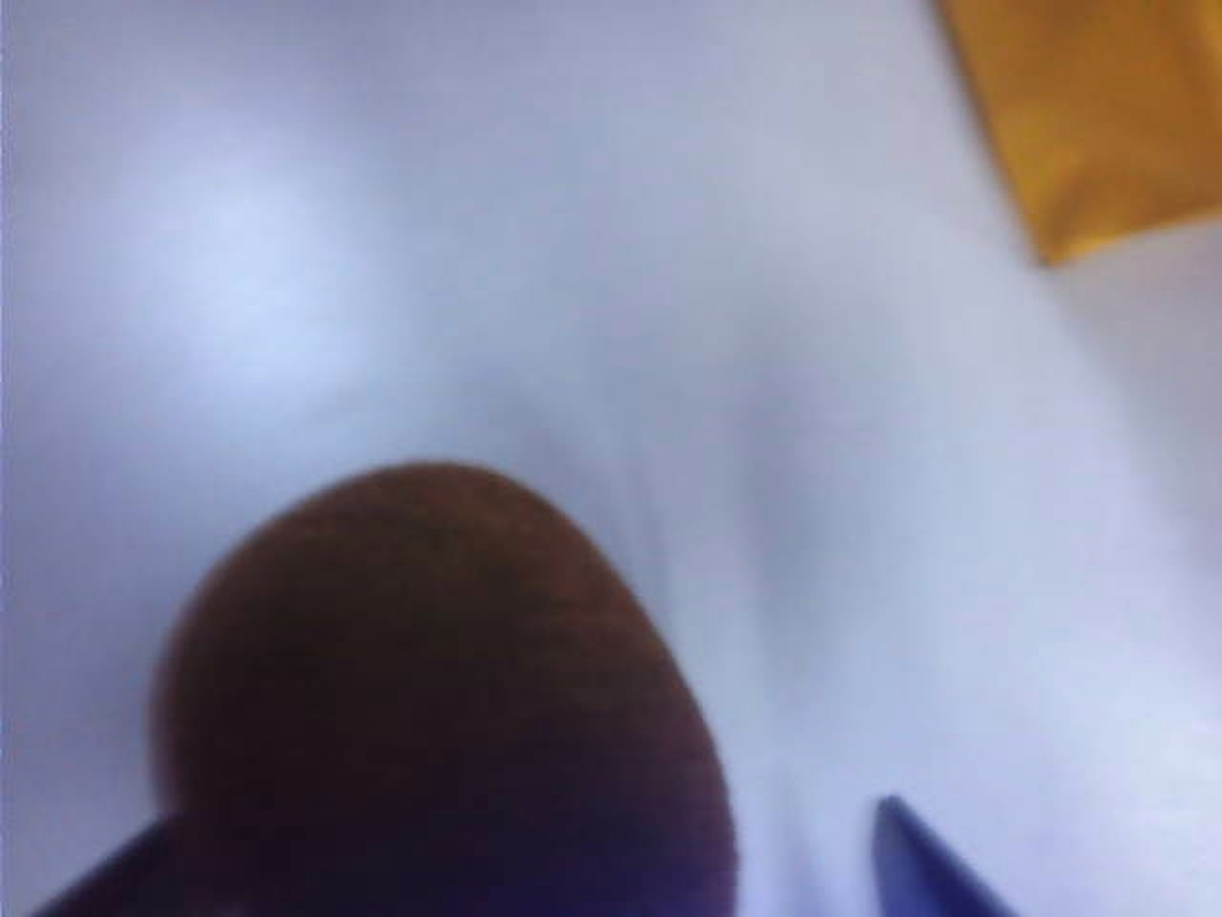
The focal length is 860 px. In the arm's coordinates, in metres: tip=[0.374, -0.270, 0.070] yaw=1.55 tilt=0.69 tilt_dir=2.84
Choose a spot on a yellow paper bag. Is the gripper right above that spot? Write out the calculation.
Yellow paper bag: pixel (1072, 157)
Where the gripper would land: (519, 767)
Offset right in the image ≈ 0.088 m
Offset up in the image ≈ 0.099 m
Image right, in the arm's axes = (cos(yaw), sin(yaw)) = (cos(1.55), sin(1.55)) = (0.021, 1.000)
Image up, in the arm's axes = (-sin(yaw), cos(yaw)) = (-1.000, 0.021)
Move = offset right × image right + offset up × image up = 0.088 × (0.021, 1.000) + 0.099 × (-1.000, 0.021) = (-0.097, 0.090) m
New position = tip + move = (0.374, -0.270) + (-0.097, 0.090) = (0.277, -0.180) m
Distance to move = √((-0.097)² + 0.090²) = 0.132 m
Lined up (within 0.02 m)? 0.132 ≥ 0.02, so no
